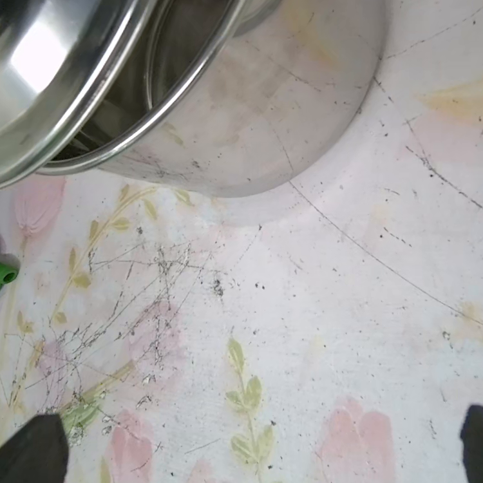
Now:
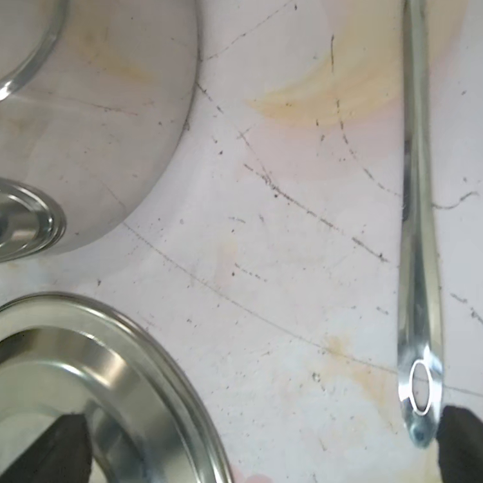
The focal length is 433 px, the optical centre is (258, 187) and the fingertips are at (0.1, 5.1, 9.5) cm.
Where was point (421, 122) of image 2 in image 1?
out of view
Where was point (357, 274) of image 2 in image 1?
out of view
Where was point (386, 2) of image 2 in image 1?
out of view
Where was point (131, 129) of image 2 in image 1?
[312, 101]
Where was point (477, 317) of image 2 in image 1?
out of view
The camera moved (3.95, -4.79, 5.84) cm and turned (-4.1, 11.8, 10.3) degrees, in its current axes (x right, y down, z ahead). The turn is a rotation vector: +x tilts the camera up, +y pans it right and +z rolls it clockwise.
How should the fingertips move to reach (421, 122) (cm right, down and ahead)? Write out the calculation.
In image 1: out of view, so can't triangulate
Depth by eye ≈ 21.7 cm
Right of the camera ≈ 8.1 cm
Down from the camera ≈ -3.0 cm
Offset = (right, down, depth) - fingertips = (8.1, -3.0, 21.7) - (0.1, 5.1, 9.5) = (8.0, -8.1, 12.2) cm
Is that point where the fingertips would close? no
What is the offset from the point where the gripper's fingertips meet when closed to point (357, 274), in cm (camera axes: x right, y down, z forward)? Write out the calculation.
In image 1: out of view, so can't triangulate
Depth by eye ≈ 22.9 cm
Right of the camera ≈ 5.2 cm
Down from the camera ≈ 4.3 cm
Offset = (right, down, depth) - fingertips = (5.2, 4.3, 22.9) - (0.1, 5.1, 9.5) = (5.1, -0.8, 13.4) cm
Is that point where the fingertips would close? no
